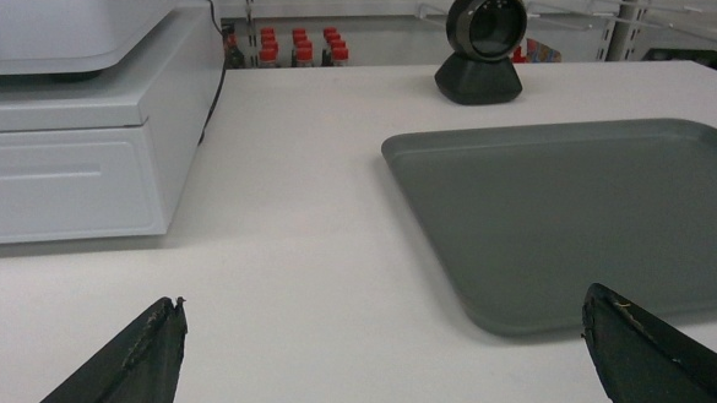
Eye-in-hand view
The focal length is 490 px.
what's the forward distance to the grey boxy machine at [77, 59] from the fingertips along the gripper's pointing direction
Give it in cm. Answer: 22.2 cm.
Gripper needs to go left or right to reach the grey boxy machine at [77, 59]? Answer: Left.
